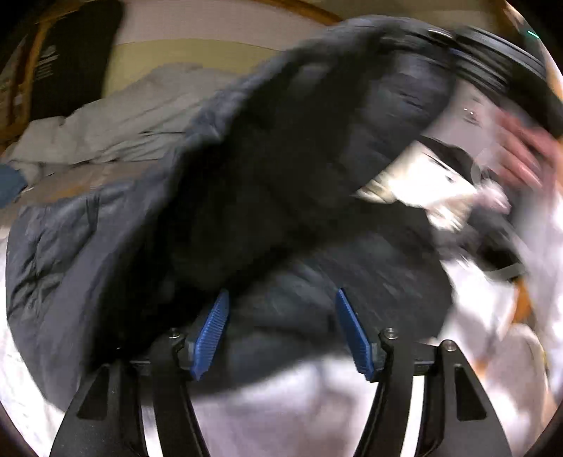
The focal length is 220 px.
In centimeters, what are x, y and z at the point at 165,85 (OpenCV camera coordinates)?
(-39.5, -51.3, 53.5)

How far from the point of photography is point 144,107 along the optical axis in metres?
0.497

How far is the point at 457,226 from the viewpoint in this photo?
0.333 meters

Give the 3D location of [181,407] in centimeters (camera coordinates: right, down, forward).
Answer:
(-2.7, 4.8, 4.1)

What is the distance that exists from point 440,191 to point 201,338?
1.330 feet

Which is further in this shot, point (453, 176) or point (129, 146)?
point (129, 146)

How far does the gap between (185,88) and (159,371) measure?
0.761 meters

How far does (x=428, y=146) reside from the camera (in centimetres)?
68.3

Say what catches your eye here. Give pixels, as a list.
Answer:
- dark puffy jacket (246, 176)

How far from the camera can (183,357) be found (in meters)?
0.063

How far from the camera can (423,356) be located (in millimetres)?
60

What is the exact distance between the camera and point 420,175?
12.37 inches

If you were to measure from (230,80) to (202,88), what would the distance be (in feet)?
0.396

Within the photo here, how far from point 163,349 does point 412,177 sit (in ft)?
1.306

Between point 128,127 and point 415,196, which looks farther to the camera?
point 128,127

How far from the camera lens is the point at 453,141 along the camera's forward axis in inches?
28.28

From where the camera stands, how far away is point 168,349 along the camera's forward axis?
2.46 inches

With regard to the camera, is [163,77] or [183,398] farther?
[163,77]
